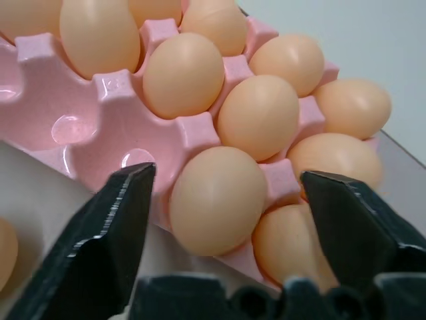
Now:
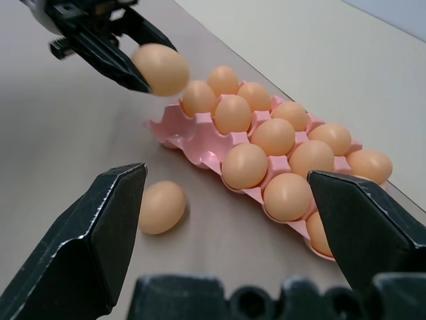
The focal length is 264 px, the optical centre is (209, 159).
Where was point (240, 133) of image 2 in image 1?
[116, 74]
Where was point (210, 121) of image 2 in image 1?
[51, 54]
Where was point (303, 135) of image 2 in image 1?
[240, 63]
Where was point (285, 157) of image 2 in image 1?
[209, 115]
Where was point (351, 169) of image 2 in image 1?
[326, 120]
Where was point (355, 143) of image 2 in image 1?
[329, 66]
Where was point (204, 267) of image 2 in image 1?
out of view
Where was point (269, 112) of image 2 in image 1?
[175, 21]
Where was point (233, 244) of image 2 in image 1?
hidden
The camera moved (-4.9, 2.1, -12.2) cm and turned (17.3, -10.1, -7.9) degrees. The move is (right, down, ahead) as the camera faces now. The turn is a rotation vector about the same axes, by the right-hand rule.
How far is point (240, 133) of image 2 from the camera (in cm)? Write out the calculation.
Same point in image 1: (116, 74)
Lens distortion: small
Corrected for the turn = (116, 74) rotated by (-17.3, 10.1, 7.9) degrees = (175, 150)
Disparity in x = 175 − 240 = -65 px
Pixels from centre = 175 − 209 = -34 px
Depth = (focal length × move right − pixels from centre × move ahead) / disparity = (264 × (-4.9) − (-34) × (-12.2)) / (-65) = (-1293.6 − 414.8) / (-65) = -1708.4 / (-65) = 26.3 cm
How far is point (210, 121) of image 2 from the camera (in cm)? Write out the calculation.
Same point in image 1: (51, 54)
Lens distortion: small
Corrected for the turn = (51, 54) rotated by (-17.3, 10.1, 7.9) degrees = (126, 129)
Disparity in x = 126 − 210 = -84 px
Pixels from centre = 126 − 209 = -83 px
Depth = (focal length × move right − pixels from centre × move ahead) / disparity = (264 × (-4.9) − (-83) × (-12.2)) / (-84) = (-1293.6 − 1012.6) / (-84) = -2306.2 / (-84) = 27.5 cm
